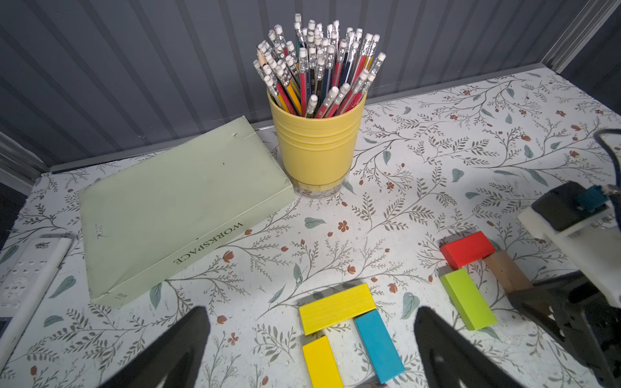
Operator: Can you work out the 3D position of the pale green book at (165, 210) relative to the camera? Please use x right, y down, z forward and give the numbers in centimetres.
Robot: [-20.4, 2.4, 30.5]
